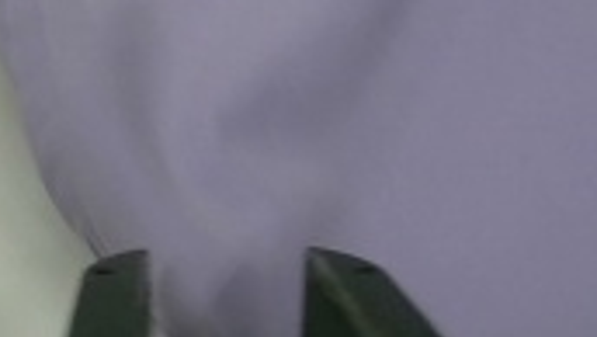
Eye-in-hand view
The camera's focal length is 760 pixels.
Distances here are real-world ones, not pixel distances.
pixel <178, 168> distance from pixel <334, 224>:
3.1 centimetres
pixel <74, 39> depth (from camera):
14.8 centimetres
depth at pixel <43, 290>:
13.4 centimetres
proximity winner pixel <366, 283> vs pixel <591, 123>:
pixel <366, 283>
